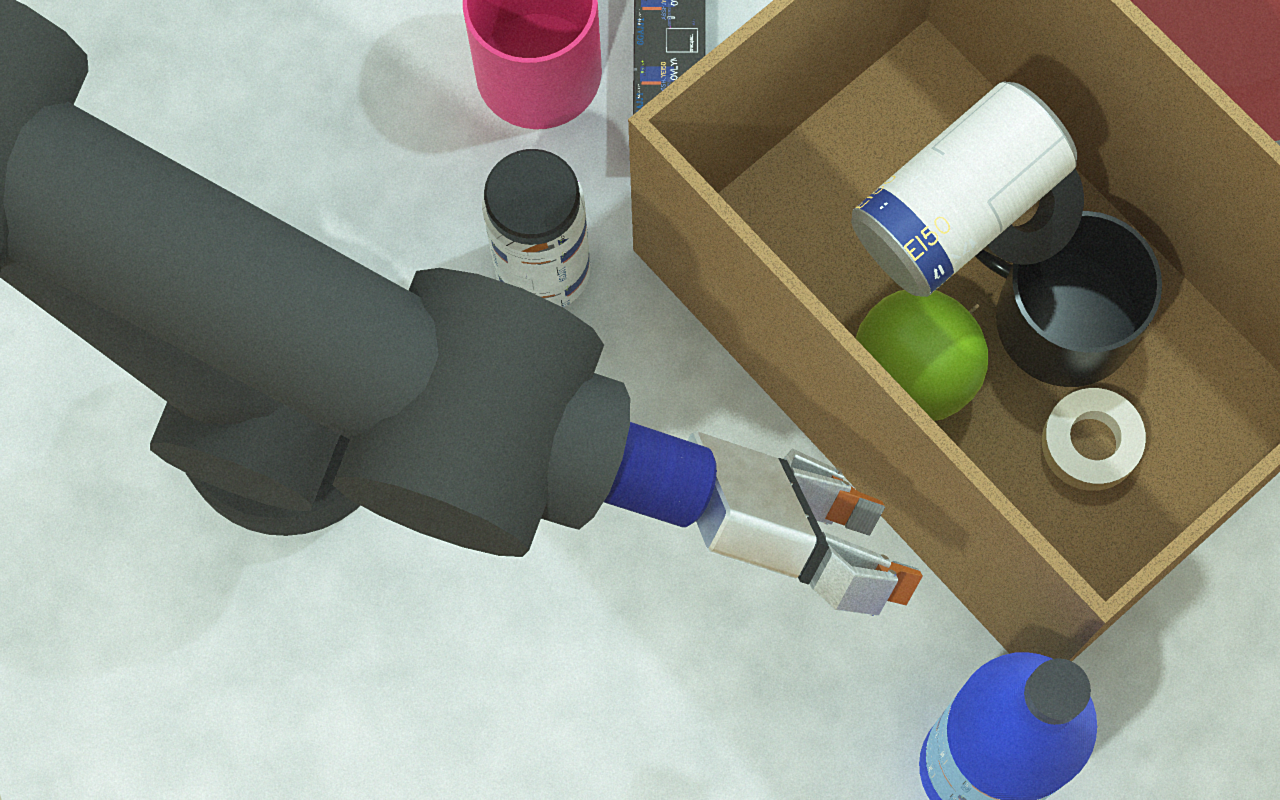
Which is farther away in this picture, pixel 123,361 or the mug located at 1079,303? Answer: the mug located at 1079,303
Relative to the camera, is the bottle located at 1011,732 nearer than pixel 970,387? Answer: yep
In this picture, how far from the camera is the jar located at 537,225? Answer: 1.41 m
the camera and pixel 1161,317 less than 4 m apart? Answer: yep
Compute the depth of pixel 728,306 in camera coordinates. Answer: 1.45 m
